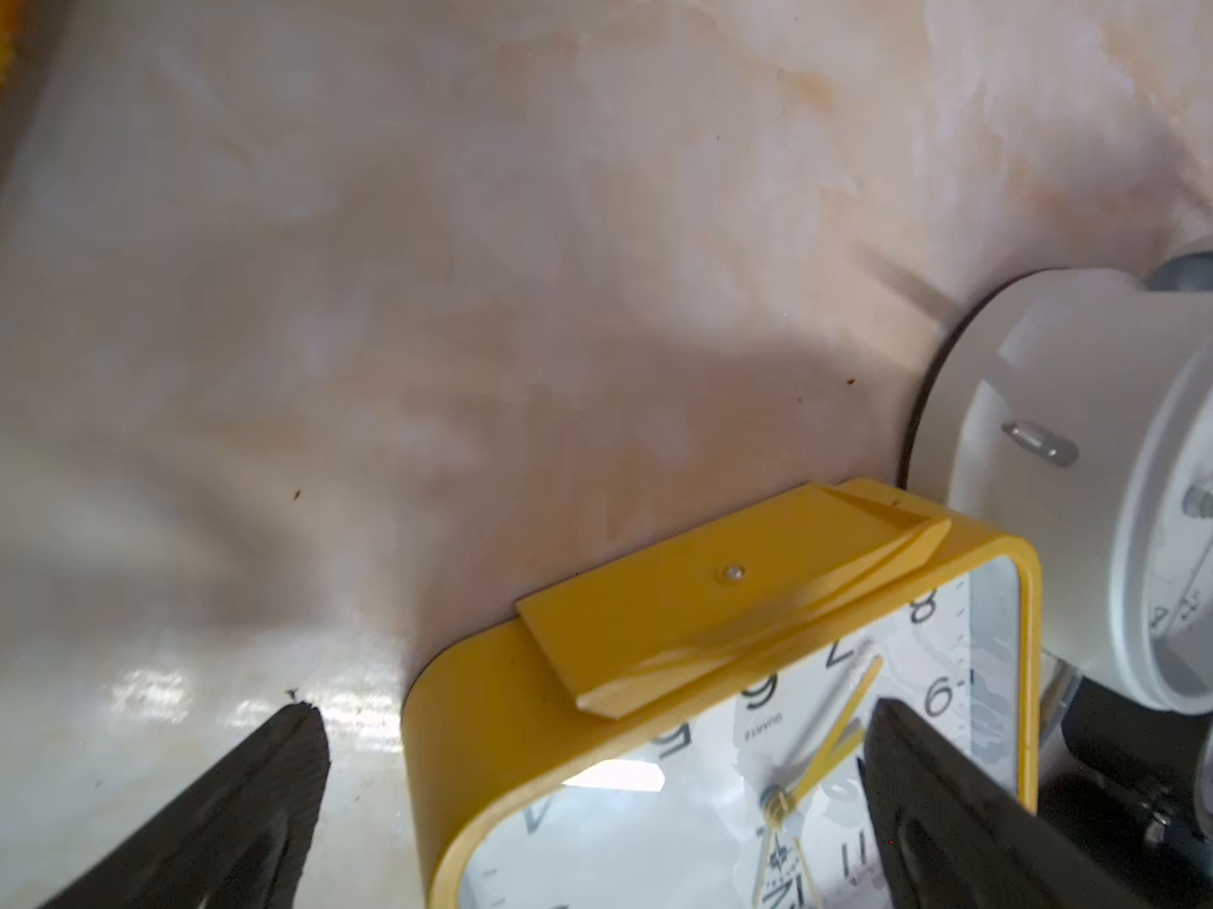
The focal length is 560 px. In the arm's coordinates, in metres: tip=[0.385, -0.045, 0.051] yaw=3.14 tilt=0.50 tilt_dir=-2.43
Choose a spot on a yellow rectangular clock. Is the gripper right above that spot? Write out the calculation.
Yellow rectangular clock: pixel (638, 736)
Where the gripper would land: (585, 737)
Error right in the picture ≈ 0.007 m
Error up in the picture ≈ 0.002 m
Picture right, in the arm's axes = (cos(yaw), sin(yaw)) = (cos(3.14), sin(3.14)) = (-1.000, 0.002)
Picture up, in the arm's axes = (-sin(yaw), cos(yaw)) = (-0.002, -1.000)
Move = error right × picture right + error up × picture up = 0.007 × (-1.000, 0.002) + 0.002 × (-0.002, -1.000) = (-0.007, -0.002) m
Goal = tip + move = (0.385, -0.045) + (-0.007, -0.002) = (0.378, -0.047) m
Distance to move = √((-0.007)² + (-0.002)²) = 0.007 m
Lined up (within 0.02 m)? 0.007 < 0.02, so yes
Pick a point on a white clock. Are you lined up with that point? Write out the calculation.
White clock: pixel (1136, 425)
Where the gripper would land: (585, 737)
Error right in the picture ≈ 0.131 m
Error up in the picture ≈ 0.043 m
Picture right, in the arm's axes = (cos(yaw), sin(yaw)) = (cos(3.14), sin(3.14)) = (-1.000, 0.002)
Picture up, in the arm's axes = (-sin(yaw), cos(yaw)) = (-0.002, -1.000)
Move = error right × picture right + error up × picture up = 0.131 × (-1.000, 0.002) + 0.043 × (-0.002, -1.000) = (-0.131, -0.043) m
Goal = tip + move = (0.385, -0.045) + (-0.131, -0.043) = (0.254, -0.088) m
Distance to move = √((-0.131)² + (-0.043)²) = 0.138 m
Lined up (within 0.02 m)? 0.138 ≥ 0.02, so no
